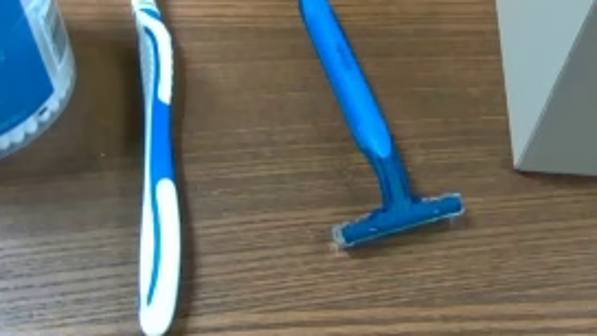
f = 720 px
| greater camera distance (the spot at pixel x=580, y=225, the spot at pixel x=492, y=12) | The spot at pixel x=492, y=12. |
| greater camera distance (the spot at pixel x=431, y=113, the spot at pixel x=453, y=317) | The spot at pixel x=431, y=113. |
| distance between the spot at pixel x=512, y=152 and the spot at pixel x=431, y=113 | 0.034 meters. |
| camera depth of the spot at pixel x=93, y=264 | 0.232 meters. |
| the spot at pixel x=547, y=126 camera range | 0.229 meters. |
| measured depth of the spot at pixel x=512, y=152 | 0.254 meters. |
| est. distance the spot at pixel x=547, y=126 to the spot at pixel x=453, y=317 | 0.070 meters. |
